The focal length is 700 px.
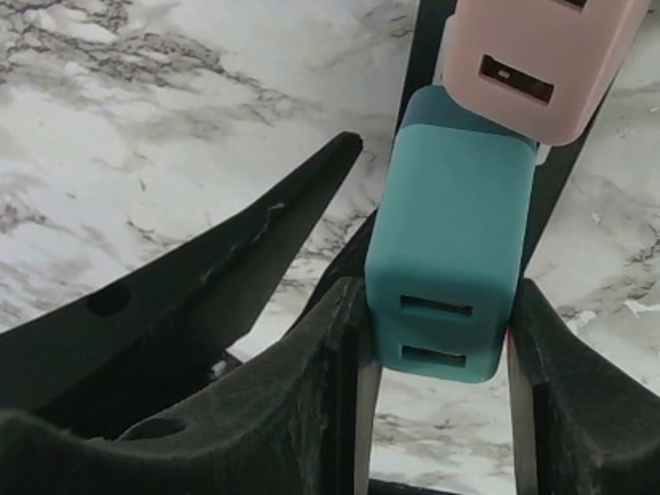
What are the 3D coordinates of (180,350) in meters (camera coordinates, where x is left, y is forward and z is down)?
(0.035, 0.182, 0.025)

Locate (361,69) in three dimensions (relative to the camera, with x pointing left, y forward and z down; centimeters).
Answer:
(-1.0, 22.0, -5.6)

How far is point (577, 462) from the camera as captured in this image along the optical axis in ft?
0.217

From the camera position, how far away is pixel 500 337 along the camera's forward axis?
5.05 inches

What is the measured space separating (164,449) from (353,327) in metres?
0.061

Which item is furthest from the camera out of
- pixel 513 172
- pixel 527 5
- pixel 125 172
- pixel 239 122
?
pixel 125 172

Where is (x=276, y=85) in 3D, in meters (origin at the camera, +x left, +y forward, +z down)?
(0.017, 0.244, -0.056)

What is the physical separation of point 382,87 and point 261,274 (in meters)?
0.072

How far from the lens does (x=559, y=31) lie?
0.097 m

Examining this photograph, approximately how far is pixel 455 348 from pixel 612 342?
151 millimetres

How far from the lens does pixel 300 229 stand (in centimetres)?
20.4

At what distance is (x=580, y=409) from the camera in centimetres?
7.6

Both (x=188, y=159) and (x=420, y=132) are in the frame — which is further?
(x=188, y=159)

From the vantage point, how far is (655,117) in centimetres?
18.0

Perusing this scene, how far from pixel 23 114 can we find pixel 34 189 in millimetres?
56

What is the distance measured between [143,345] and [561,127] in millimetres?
105

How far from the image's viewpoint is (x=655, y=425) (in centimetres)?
6.8

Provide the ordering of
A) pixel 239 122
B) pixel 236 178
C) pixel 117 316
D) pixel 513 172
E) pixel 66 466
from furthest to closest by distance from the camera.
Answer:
pixel 236 178 > pixel 239 122 > pixel 117 316 > pixel 513 172 > pixel 66 466

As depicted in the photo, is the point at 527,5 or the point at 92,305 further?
the point at 92,305

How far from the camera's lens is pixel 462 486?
0.404m

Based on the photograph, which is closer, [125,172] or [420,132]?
[420,132]

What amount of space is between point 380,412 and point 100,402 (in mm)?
239

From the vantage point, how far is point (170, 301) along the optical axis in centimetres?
16.9
